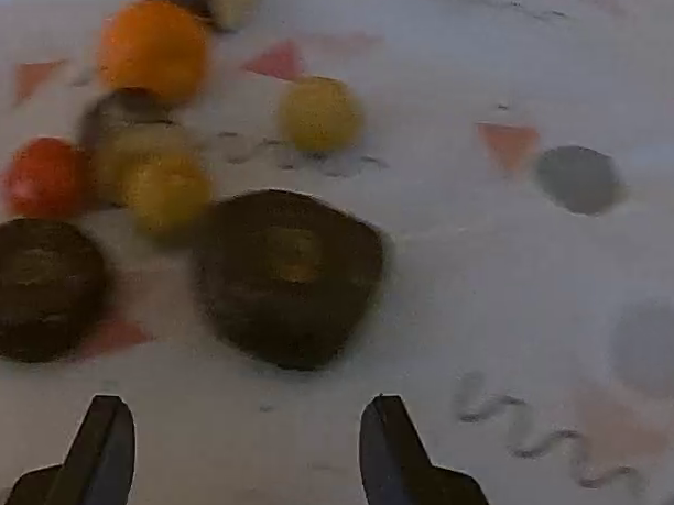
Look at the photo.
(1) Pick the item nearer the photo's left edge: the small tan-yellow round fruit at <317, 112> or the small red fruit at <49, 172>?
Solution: the small red fruit
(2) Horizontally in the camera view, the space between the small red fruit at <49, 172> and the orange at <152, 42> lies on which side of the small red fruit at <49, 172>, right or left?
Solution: right
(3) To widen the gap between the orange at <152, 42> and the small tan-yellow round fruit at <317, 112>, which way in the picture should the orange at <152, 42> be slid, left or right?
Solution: left
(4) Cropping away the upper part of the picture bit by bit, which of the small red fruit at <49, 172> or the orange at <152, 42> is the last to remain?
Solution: the small red fruit
